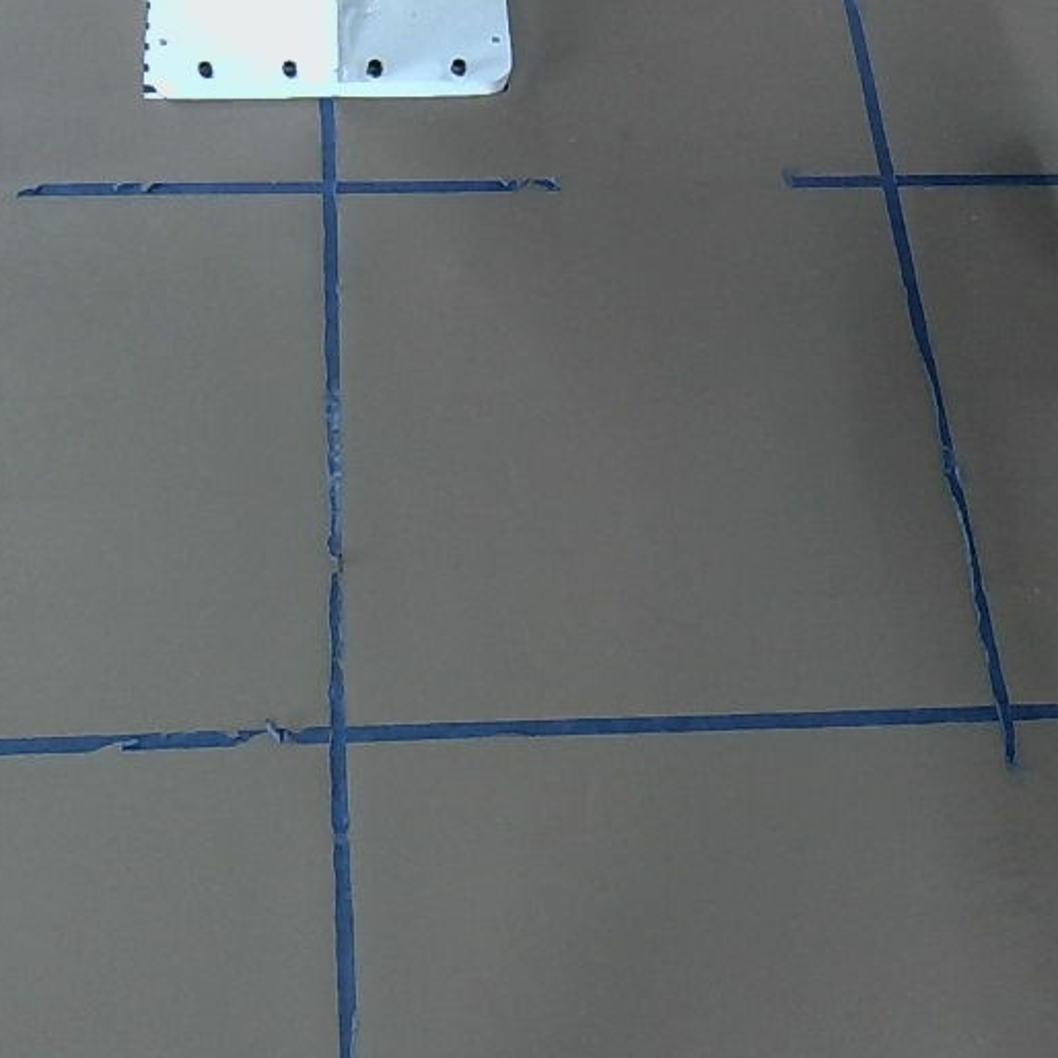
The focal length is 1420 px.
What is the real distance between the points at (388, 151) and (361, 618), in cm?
36.0
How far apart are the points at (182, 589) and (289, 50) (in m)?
0.421
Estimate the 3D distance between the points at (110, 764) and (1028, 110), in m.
0.811
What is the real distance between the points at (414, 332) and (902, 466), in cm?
33.2
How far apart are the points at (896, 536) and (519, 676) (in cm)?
26.4
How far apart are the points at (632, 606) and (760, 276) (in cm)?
26.6
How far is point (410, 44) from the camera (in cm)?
103.3
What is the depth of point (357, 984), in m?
0.779
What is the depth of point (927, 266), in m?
0.994
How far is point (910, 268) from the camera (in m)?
0.993
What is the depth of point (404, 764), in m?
0.829
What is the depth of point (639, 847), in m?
0.814
